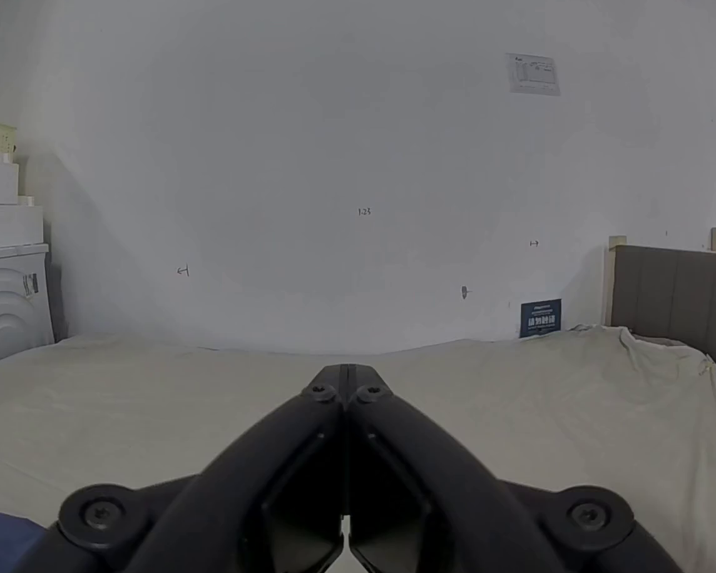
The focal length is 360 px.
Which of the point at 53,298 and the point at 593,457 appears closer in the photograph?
the point at 593,457

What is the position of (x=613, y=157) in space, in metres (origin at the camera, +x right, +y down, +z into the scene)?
(1.032, -0.458, 1.115)

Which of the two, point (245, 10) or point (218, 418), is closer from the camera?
point (218, 418)

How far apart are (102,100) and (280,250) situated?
3.200 ft

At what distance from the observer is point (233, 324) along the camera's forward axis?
1189 millimetres

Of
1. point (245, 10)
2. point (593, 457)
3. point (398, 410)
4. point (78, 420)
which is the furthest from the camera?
point (245, 10)

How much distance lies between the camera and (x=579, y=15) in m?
0.999

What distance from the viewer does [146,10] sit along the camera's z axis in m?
0.965

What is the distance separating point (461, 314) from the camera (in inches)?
47.21

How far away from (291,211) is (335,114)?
1.184 ft

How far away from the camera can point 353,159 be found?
1.104m

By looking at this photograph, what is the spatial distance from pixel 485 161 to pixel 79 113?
1626 mm

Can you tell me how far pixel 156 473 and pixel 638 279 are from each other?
137.3 cm

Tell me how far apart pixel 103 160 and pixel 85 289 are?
529mm

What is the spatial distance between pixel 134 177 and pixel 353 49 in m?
0.931

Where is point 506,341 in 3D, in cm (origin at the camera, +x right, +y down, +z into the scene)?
(49.3, 20.1, 113.6)

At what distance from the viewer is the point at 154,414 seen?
26.73 inches

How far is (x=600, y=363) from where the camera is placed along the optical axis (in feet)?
2.740

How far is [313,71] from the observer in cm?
104.3

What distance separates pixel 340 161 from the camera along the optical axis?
3.622 ft

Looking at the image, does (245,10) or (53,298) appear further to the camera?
(53,298)

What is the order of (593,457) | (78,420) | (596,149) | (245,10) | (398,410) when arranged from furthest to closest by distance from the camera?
(596,149) > (245,10) > (78,420) > (593,457) > (398,410)

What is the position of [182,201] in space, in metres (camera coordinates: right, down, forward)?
(-0.616, -0.277, 1.118)
